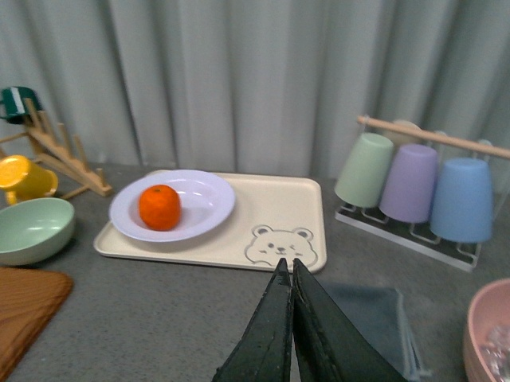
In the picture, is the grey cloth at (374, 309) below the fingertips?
yes
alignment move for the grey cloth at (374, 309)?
right: 14.7 cm, down: 26.6 cm
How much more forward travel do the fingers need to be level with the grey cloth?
20.6 cm
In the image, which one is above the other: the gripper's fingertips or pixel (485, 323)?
the gripper's fingertips
